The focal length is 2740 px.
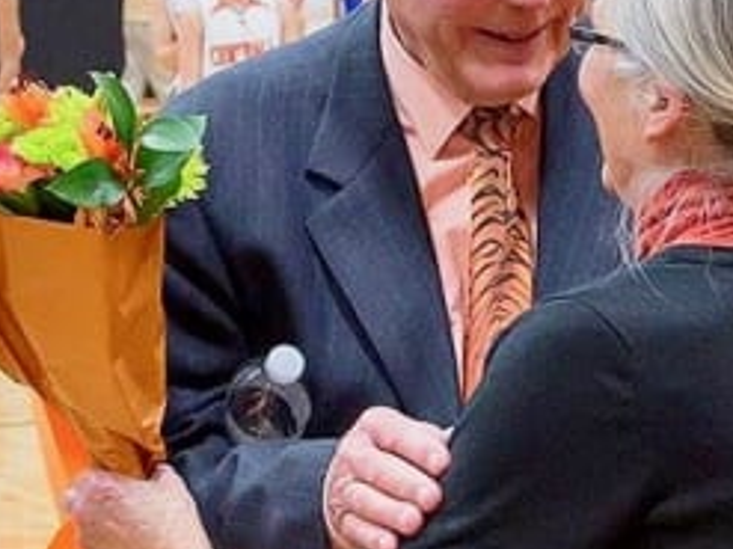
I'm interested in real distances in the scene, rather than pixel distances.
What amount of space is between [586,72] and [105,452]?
56cm

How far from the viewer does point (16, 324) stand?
2.36m

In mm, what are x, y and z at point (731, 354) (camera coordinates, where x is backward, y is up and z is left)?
(-2027, -59, -268)

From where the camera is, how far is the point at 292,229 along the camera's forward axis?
250cm

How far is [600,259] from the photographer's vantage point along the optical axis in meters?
2.53

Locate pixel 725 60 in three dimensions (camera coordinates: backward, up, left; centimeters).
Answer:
(-205, 16, -27)

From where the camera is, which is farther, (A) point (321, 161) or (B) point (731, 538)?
(A) point (321, 161)

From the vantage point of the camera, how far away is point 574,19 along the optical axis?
2556 millimetres

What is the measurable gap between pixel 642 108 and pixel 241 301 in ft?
1.81

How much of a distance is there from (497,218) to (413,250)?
97mm

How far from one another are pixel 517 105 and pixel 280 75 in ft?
0.75

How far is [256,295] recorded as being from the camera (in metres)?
2.51

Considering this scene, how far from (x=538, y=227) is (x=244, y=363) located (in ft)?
1.00

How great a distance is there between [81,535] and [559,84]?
636mm

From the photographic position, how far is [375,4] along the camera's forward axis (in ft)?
8.93

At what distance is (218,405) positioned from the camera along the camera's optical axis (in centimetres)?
247

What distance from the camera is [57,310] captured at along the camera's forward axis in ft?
7.62

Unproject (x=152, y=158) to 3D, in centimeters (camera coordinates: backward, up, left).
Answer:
(-234, 10, 18)

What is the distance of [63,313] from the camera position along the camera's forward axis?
2322mm

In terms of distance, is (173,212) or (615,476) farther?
(173,212)
